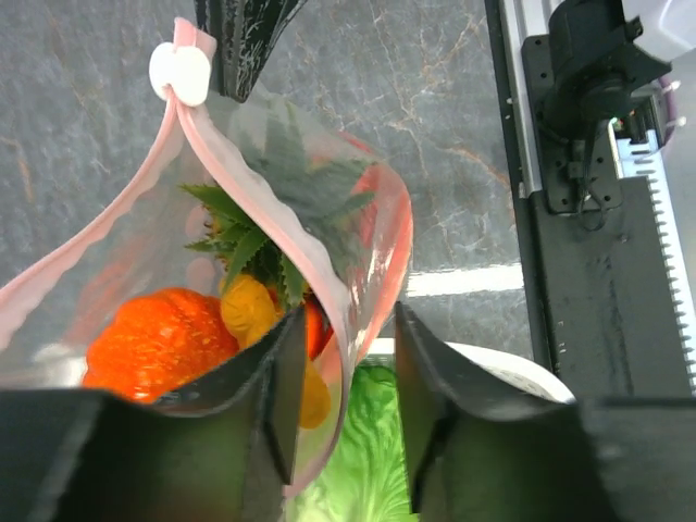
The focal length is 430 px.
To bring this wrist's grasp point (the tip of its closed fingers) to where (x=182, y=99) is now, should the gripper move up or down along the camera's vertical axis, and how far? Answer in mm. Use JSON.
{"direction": "up", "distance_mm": 64}

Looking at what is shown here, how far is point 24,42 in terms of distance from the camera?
535 millimetres

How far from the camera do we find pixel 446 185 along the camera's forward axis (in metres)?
0.440

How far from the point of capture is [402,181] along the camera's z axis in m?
0.444

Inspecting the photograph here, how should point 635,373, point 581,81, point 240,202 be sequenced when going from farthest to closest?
point 635,373, point 581,81, point 240,202

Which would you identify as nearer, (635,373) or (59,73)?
(635,373)

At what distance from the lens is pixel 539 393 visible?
0.321m

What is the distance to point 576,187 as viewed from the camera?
1.367 ft

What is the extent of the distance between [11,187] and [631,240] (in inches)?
26.66

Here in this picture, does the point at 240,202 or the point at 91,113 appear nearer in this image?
the point at 240,202

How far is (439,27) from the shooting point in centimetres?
47.9

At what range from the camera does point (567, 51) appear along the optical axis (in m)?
0.325

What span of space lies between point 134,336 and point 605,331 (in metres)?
0.391

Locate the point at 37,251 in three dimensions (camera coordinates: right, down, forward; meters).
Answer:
(-0.356, -0.012, 0.474)

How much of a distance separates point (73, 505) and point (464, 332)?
0.402 meters

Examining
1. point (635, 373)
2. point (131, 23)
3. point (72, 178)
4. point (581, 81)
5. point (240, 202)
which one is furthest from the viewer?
point (131, 23)

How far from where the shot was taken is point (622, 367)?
0.386 metres

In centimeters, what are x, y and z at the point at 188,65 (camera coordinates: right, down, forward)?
(-4.6, -5.4, 11.6)

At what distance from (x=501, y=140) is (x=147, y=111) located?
40.3 centimetres

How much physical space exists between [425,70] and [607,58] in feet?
0.683

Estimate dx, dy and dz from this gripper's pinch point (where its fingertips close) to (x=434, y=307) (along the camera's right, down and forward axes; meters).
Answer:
(0.080, 0.025, 0.267)

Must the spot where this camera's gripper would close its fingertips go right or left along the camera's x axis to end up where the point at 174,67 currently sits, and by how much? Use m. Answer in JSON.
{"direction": "left", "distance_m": 0.047}

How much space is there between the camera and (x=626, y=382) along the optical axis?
383 mm

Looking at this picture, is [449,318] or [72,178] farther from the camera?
[72,178]

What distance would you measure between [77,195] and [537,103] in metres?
0.516

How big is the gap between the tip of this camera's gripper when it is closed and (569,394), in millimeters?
235

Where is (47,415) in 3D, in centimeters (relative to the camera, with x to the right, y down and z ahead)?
(-2.4, 1.2, 3.3)
